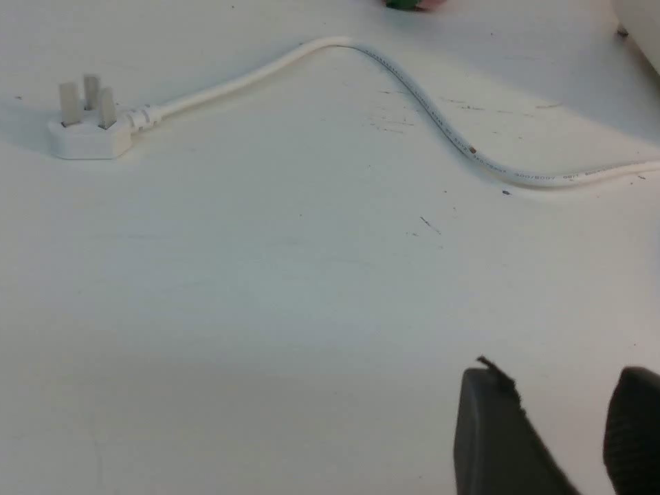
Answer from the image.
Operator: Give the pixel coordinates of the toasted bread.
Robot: No toasted bread in view, so I can't say.
Operator: I'd like the distance from the camera to the spot at pixel x=283, y=292. Measure in inches.
Robot: Estimated at 10in.
Operator: Please determine how far apart the plug at x=89, y=130 and the spot at pixel x=388, y=35 are. Measure in inches.
Robot: Around 10in.
